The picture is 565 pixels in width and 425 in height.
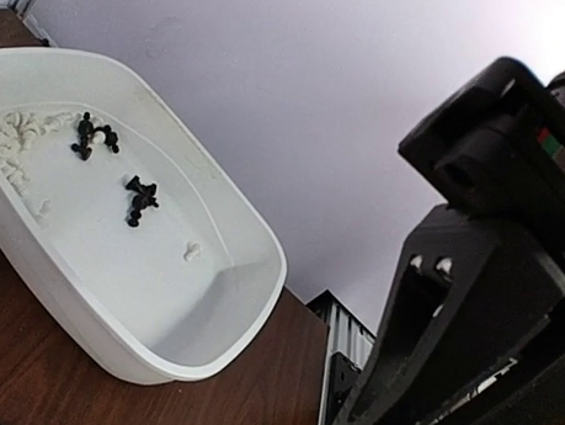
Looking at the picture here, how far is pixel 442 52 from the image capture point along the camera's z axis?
19.42 inches

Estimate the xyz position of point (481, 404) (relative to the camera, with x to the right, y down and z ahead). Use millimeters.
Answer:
(47, 45, 83)

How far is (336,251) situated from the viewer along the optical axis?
635mm

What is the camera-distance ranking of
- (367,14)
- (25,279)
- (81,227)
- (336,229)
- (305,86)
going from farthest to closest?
(336,229) → (305,86) → (367,14) → (81,227) → (25,279)

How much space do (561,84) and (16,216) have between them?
0.303 meters

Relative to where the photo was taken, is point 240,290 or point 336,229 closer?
point 240,290

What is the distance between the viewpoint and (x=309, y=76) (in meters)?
0.540

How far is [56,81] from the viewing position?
0.416m

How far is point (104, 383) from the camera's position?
0.953 ft

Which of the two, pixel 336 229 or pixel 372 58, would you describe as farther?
pixel 336 229

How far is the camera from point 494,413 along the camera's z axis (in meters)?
0.079

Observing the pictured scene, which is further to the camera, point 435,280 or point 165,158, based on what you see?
point 165,158

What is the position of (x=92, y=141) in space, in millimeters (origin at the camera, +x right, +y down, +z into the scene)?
(-226, -87, 457)

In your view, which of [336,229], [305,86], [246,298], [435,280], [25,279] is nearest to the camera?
[435,280]

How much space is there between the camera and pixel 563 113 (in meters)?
0.073

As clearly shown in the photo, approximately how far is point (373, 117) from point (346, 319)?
1.082ft

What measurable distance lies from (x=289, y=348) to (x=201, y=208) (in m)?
0.206

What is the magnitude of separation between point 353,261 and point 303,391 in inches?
9.38

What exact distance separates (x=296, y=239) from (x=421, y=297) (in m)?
0.519

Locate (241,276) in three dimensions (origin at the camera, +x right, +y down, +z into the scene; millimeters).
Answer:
(-48, 74, 479)

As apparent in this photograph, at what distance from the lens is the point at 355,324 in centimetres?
67.5

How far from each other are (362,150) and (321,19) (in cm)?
19.0

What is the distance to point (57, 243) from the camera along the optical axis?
1.125 feet
